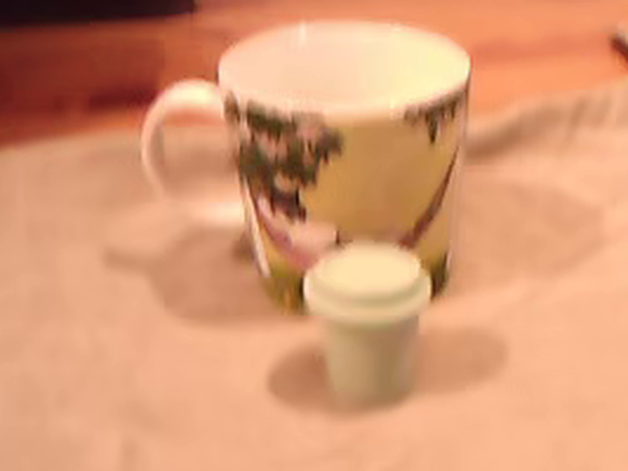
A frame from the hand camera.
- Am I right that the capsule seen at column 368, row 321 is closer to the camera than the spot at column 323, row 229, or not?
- yes
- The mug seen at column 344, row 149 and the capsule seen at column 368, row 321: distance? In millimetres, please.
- 58 mm
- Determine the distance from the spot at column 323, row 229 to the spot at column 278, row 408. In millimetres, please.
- 60 mm
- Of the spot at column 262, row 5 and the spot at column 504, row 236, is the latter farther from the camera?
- no
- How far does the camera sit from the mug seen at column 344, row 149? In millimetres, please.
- 324 mm
